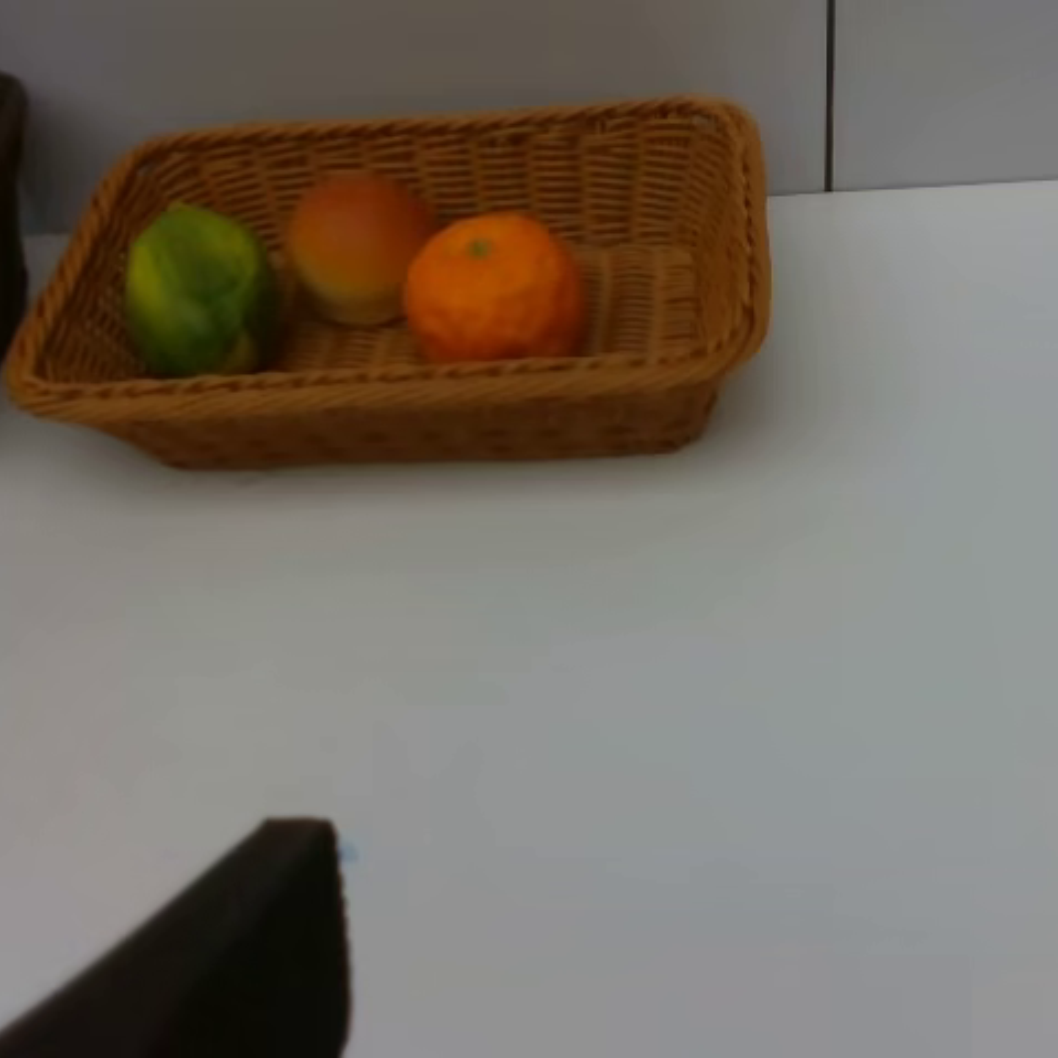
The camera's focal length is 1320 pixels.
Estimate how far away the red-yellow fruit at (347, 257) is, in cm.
60.2
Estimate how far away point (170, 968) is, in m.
0.102
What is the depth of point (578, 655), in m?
0.482
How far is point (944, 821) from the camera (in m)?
0.422
